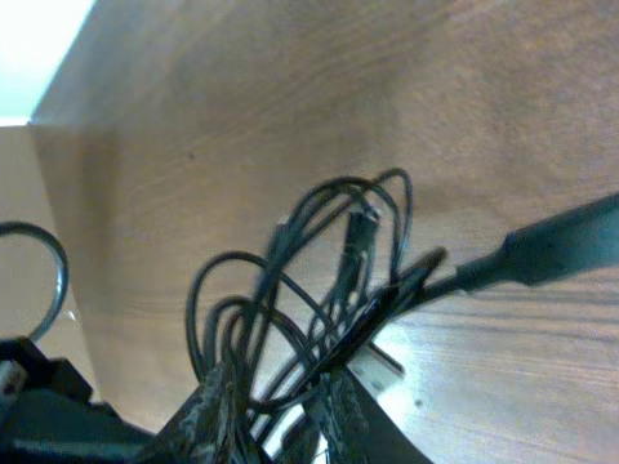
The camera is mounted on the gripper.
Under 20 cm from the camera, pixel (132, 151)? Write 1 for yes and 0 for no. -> 0
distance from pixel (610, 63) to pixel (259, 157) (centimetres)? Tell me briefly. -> Looks like 24.4 cm.
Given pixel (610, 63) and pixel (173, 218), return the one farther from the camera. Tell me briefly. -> Pixel (173, 218) lies farther out.
